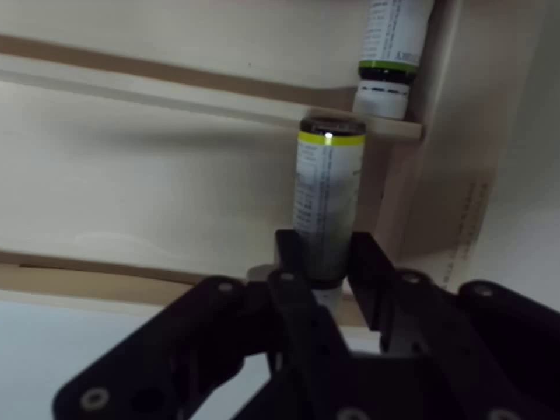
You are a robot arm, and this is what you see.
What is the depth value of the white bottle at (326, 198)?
15.5 centimetres
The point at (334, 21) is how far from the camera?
18.2 centimetres
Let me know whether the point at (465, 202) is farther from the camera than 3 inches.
yes
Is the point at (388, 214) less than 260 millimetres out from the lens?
yes
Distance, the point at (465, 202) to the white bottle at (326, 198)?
6.9 centimetres
